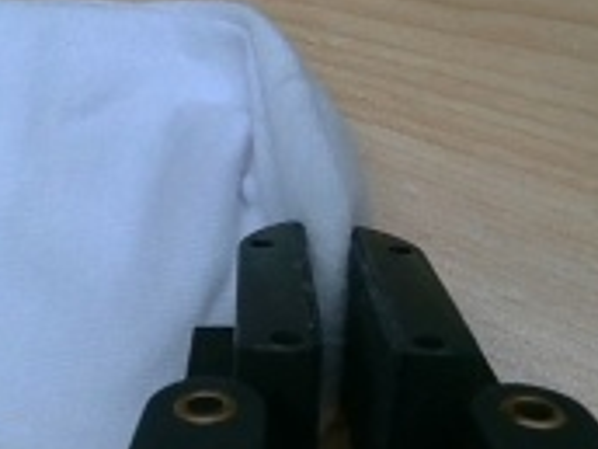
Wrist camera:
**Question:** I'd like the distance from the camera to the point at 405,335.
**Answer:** Its depth is about 0.076m.

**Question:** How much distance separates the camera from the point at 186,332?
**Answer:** I'd estimate 0.101m.

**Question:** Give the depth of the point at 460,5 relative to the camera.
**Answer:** Approximately 0.152m.

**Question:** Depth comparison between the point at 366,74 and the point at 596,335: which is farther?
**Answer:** The farther one is the point at 366,74.

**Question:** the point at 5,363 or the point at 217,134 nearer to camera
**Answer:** I'd say the point at 5,363.

